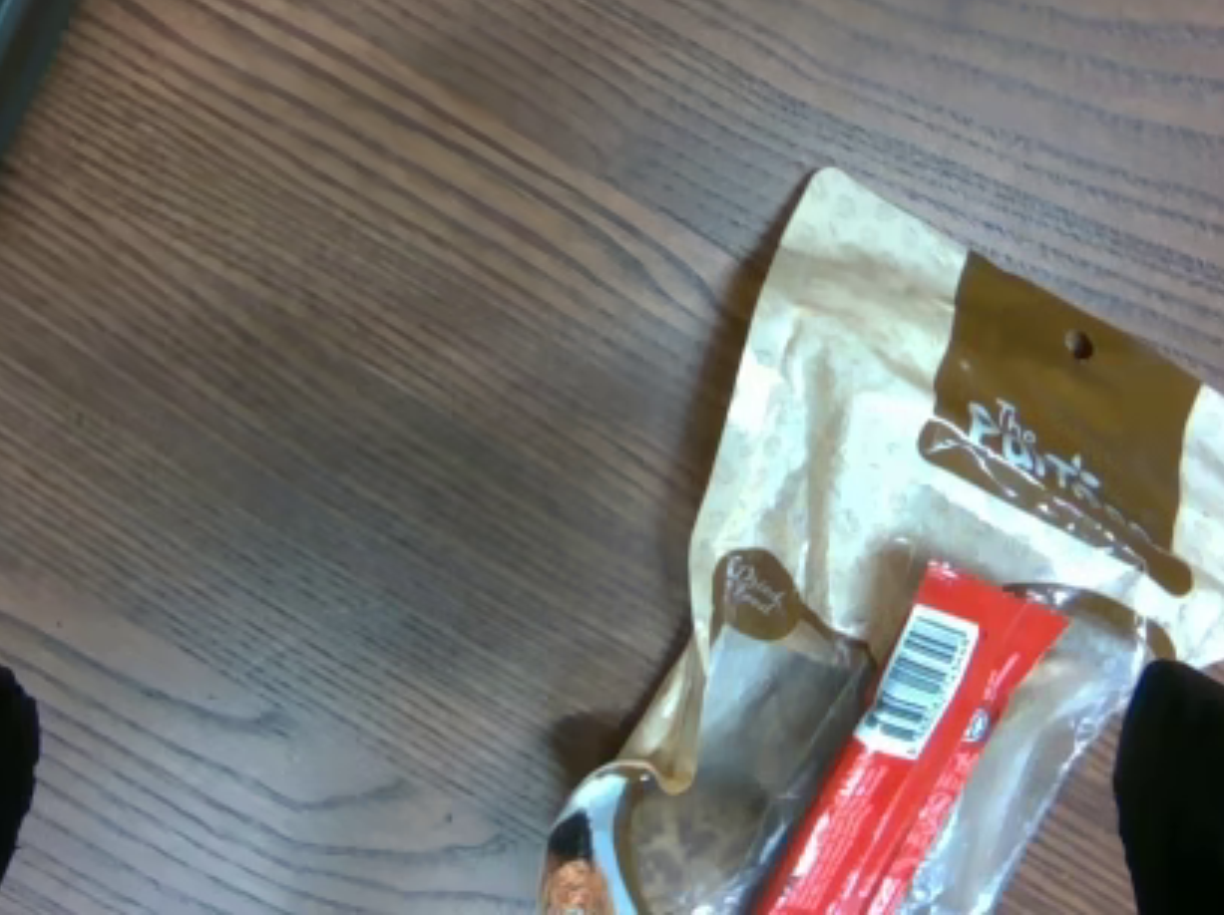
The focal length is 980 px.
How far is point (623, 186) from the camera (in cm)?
24.3
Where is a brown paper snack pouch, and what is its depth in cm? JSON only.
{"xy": [962, 432], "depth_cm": 21.2}
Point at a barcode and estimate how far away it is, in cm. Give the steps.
Location: (938, 641)
Opposite edges: (888, 753), (950, 613)
Size in the image = sqrt((950 - 888)**2 + (753 - 613)**2) = 153 px
Real size ~ 3.3 cm
Depth = focal length * real size / size in the image = 980 * 3.3 / 153 = 21.1 cm
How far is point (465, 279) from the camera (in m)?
0.246
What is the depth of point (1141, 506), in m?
0.222
